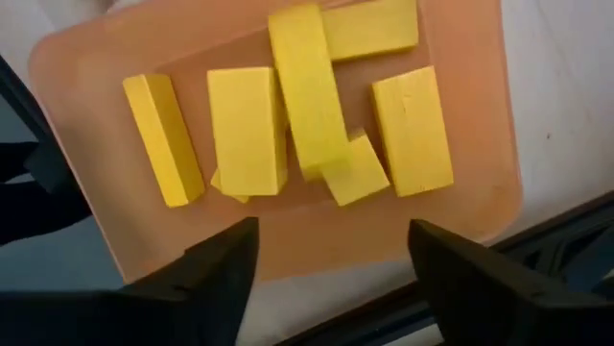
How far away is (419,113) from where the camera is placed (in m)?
0.15

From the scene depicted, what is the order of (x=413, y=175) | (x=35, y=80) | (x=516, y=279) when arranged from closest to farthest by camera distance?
(x=516, y=279), (x=413, y=175), (x=35, y=80)

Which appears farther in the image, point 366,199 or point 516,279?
point 366,199

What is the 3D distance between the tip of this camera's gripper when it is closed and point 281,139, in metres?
0.07

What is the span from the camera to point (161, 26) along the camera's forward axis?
0.616 feet

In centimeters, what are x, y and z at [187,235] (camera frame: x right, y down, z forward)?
(-8.9, 4.5, 22.7)

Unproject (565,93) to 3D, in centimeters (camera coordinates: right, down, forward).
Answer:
(14.5, -4.5, 17.4)

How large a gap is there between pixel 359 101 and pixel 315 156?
0.06m

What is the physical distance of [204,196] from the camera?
21.1 cm

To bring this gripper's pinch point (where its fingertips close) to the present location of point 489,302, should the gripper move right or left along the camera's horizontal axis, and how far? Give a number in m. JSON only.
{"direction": "right", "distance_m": 0.029}

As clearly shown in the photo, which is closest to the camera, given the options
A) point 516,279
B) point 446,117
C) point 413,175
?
point 516,279

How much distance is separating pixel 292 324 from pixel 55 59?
0.796ft

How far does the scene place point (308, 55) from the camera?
137mm

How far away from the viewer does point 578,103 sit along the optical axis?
0.572 feet

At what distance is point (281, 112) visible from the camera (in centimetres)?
16.0

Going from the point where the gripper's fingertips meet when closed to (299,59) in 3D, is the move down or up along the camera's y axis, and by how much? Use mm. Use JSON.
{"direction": "up", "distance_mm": 70}

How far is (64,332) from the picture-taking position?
36mm

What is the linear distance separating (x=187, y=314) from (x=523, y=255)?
0.20 metres

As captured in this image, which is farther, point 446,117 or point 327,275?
point 327,275

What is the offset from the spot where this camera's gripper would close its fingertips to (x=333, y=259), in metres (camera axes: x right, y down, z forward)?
(0.006, 0.040, 0.103)

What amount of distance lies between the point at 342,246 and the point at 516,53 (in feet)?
0.50

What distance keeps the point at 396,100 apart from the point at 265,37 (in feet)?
0.29

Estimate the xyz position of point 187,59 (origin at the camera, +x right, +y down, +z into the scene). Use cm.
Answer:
(-7.5, -7.1, 19.2)

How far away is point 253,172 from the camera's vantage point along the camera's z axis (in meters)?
0.15

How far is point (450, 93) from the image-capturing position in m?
0.18

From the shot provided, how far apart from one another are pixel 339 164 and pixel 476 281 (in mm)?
88

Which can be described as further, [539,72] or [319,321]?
[319,321]
